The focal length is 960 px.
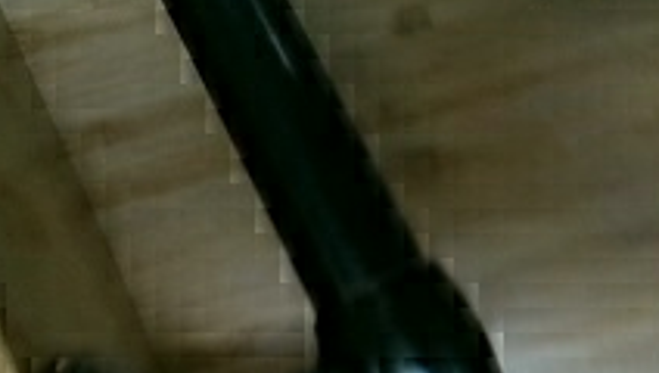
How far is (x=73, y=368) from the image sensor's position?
0.15 metres

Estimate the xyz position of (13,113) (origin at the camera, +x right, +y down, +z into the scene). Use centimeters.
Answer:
(-6.8, -1.6, 21.0)

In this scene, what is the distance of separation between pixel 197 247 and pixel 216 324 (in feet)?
0.06

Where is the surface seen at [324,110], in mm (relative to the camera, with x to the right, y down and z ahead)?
(-1, -14, 176)

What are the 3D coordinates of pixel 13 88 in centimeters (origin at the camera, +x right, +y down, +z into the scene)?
(-7.1, -2.2, 22.1)

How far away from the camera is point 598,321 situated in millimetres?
221

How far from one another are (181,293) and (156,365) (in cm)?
1.7

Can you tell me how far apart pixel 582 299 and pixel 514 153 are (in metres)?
0.04

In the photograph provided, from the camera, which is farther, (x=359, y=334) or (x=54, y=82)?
(x=54, y=82)

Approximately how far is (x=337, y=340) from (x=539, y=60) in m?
0.10

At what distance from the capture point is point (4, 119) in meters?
0.20

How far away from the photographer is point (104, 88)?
0.24 metres

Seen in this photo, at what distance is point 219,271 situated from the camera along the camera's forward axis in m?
0.23

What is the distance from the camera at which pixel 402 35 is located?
241mm

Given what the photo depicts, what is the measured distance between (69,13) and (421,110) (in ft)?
0.31

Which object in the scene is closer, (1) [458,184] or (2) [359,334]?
(2) [359,334]

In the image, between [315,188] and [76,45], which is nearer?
[315,188]

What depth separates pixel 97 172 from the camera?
238mm

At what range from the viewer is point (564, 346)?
0.723 ft

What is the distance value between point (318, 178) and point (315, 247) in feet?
0.04

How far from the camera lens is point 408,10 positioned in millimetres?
242
